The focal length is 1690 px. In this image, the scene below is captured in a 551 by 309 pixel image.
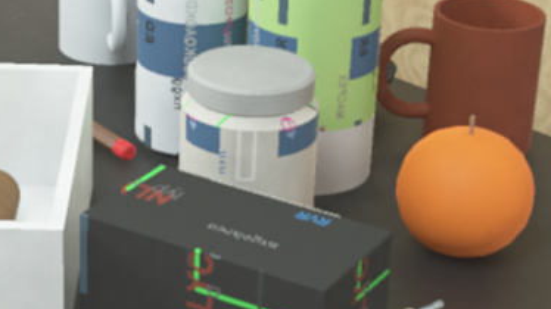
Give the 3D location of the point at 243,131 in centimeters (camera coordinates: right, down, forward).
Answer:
(-1.6, -1.1, 83.4)

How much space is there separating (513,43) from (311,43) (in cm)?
13.6

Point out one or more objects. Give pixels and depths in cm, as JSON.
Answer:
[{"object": "mug", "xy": [475, 66], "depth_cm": 100.6}, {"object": "can", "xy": [183, 24], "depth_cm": 97.2}, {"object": "box", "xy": [234, 299], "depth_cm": 73.6}]

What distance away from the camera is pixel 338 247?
745 millimetres

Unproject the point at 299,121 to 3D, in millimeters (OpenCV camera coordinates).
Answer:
(12, -17, 845)

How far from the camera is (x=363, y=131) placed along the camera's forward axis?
976 mm

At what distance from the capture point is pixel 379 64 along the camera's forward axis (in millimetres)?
1024

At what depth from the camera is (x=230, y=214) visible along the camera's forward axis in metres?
0.771

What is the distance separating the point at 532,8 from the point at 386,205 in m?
0.167

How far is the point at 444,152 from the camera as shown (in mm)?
886

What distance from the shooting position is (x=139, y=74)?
1.007 meters

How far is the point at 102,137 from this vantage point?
1.018m

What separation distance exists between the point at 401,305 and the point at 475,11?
10.39 inches

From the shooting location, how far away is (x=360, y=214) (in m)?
0.956
